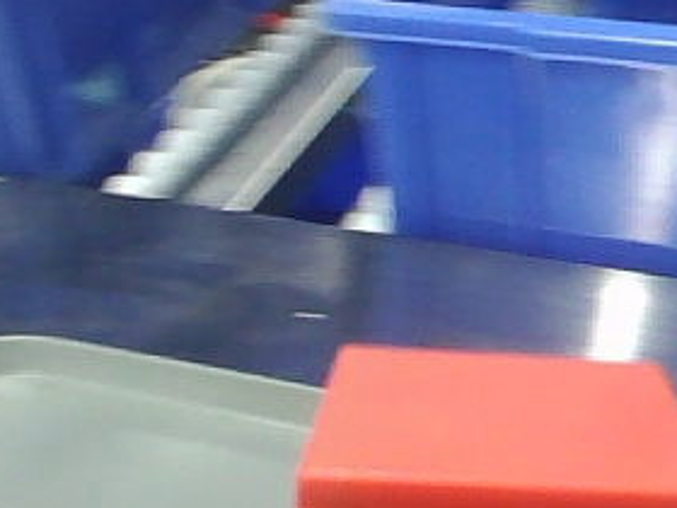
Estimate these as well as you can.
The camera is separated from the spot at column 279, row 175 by 79.4 centimetres.
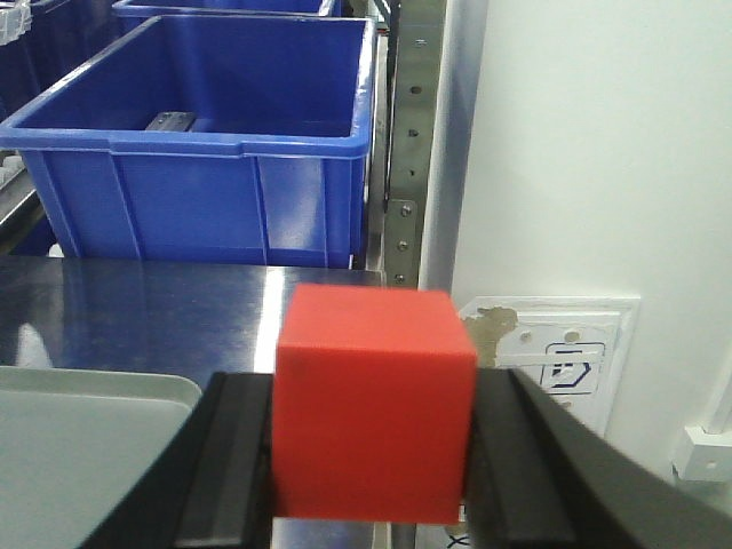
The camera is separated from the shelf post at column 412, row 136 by 63.5 centimetres.
